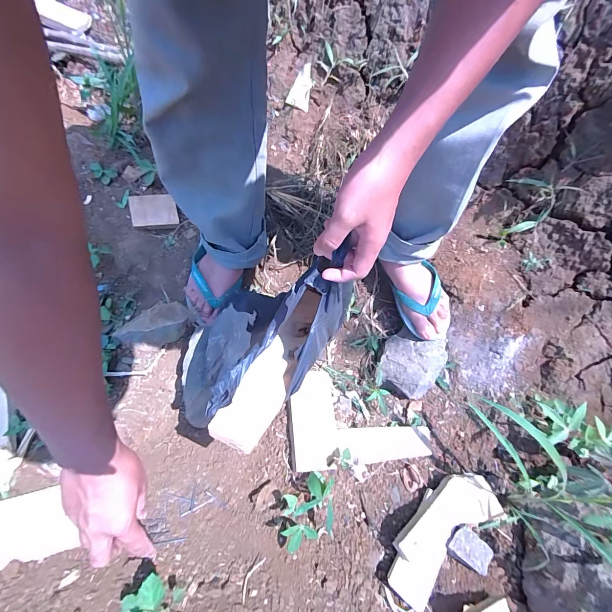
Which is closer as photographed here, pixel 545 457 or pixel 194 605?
pixel 194 605

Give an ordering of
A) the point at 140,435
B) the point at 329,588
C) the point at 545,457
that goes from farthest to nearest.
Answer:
the point at 545,457 → the point at 140,435 → the point at 329,588

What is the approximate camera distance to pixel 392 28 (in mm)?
734

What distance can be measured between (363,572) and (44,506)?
45.8 centimetres

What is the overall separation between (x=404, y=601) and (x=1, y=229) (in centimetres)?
64.8

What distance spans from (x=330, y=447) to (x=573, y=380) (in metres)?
0.515

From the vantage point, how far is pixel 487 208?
28.67 inches

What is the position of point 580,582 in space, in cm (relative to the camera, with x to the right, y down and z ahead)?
(37.8, 38.1, 45.0)

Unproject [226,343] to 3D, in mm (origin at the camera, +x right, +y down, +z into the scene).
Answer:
(-104, 50, 430)

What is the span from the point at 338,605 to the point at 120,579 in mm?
285

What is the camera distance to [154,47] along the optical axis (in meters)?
0.321

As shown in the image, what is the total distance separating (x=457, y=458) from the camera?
0.619 meters

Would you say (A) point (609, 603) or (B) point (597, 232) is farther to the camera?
(B) point (597, 232)

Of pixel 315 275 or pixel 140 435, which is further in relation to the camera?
pixel 140 435

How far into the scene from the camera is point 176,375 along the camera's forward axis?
0.594 m

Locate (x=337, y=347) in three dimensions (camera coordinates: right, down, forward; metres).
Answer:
(0.064, 0.086, 0.678)

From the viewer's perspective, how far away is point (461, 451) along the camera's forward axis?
0.625 meters

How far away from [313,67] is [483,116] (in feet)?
1.984

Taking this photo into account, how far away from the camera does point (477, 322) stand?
2.275 ft

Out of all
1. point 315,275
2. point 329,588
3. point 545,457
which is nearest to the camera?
point 315,275

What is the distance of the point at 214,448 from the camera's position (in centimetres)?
51.6

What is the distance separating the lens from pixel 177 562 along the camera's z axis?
0.424 metres

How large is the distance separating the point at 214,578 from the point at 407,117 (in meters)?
0.562
